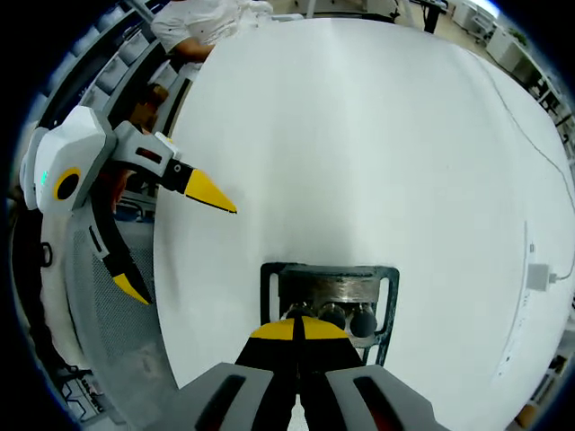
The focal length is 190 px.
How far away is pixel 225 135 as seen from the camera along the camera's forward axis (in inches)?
8.41

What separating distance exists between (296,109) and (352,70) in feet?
0.36

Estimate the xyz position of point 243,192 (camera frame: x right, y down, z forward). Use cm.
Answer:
(-5.9, -3.9, 20.1)

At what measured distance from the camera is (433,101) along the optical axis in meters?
0.17

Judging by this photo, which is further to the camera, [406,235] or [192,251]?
[192,251]

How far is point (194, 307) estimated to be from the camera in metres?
0.20

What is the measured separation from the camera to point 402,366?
15.5cm

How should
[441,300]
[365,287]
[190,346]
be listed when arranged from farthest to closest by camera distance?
[190,346], [441,300], [365,287]

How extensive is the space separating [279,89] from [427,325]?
0.34 m

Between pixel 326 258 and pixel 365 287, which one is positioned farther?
pixel 326 258

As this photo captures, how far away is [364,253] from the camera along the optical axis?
0.17 meters

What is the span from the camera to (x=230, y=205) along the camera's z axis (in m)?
0.14

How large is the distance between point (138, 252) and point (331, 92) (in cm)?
35.6

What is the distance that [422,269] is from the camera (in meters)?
0.16

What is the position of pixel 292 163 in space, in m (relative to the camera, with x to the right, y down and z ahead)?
(-0.005, -0.068, 0.194)

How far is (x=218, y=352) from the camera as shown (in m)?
0.19

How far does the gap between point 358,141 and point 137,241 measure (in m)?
0.33

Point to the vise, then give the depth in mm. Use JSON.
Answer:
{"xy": [328, 277], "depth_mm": 137}
